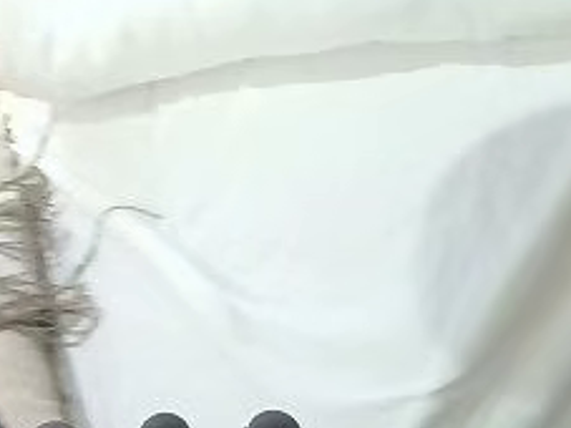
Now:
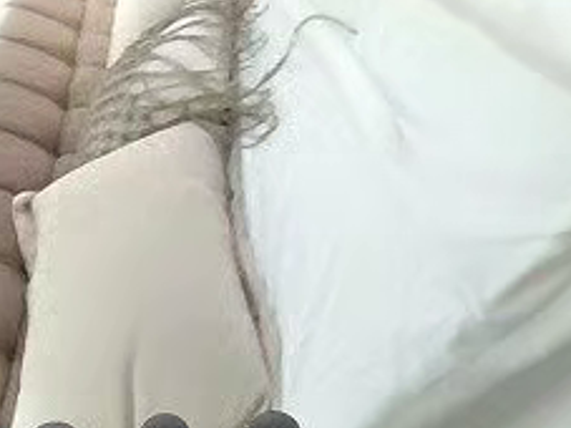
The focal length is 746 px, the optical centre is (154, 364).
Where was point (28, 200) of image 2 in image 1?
out of view
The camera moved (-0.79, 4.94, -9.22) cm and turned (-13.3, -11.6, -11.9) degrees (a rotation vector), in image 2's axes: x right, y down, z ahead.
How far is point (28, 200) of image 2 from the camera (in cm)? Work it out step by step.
Same point in image 1: out of view, so can't triangulate
Depth by eye: about 128.9 cm
